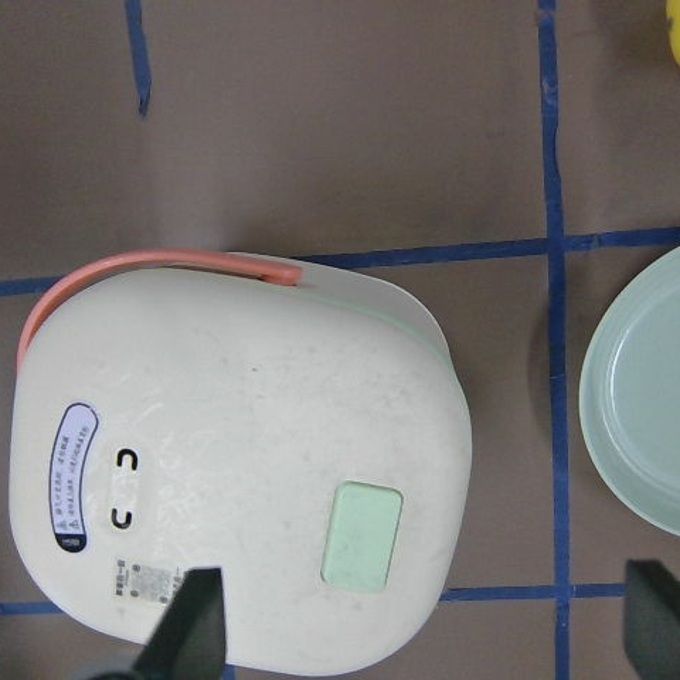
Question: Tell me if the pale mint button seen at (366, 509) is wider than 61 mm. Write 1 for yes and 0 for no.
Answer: 0

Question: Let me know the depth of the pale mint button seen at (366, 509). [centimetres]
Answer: 24.8 cm.

